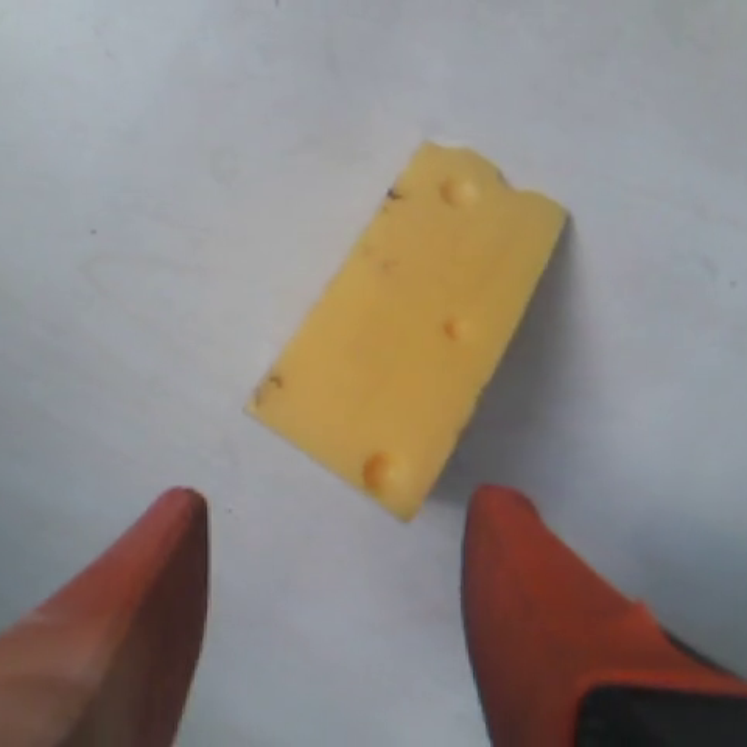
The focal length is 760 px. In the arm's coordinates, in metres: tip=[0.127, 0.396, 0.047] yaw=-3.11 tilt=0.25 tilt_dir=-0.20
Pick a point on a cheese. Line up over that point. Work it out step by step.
Cheese: pixel (410, 327)
Where the gripper would land: (399, 412)
Gap right in the image ≈ 0.006 m
Gap up in the image ≈ 0.030 m
Image right, in the arm's axes = (cos(yaw), sin(yaw)) = (cos(-3.11), sin(-3.11)) = (-1.000, -0.032)
Image up, in the arm's axes = (-sin(yaw), cos(yaw)) = (0.032, -1.000)
Move = gap right × image right + gap up × image up = 0.006 × (-1.000, -0.032) + 0.030 × (0.032, -1.000) = (-0.005, -0.030) m
Goal = tip + move = (0.127, 0.396) + (-0.005, -0.030) = (0.122, 0.366) m
Length of the move = √((-0.005)² + (-0.030)²) = 0.030 m
Lined up already (within 0.02 m)? 0.030 ≥ 0.02, so no
